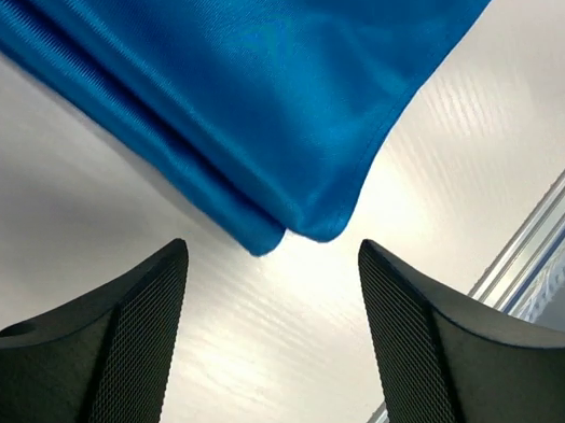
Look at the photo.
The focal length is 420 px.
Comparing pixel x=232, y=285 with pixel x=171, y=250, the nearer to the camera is pixel x=171, y=250.
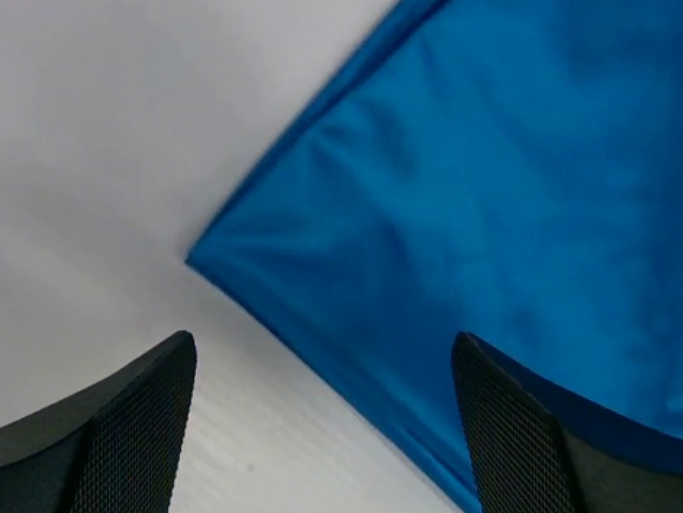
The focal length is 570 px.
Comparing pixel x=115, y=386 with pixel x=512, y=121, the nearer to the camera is pixel x=115, y=386.
